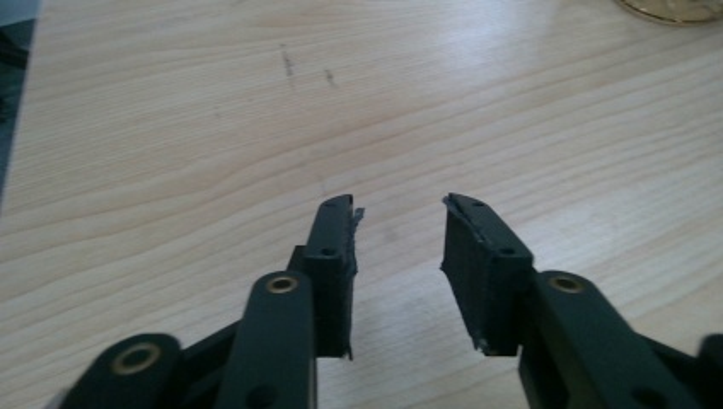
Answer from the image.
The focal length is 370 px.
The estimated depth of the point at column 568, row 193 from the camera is 16.1 centimetres.
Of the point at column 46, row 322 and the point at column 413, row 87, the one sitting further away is the point at column 413, row 87.
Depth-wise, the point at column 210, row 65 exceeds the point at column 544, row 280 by 14.5 centimetres.
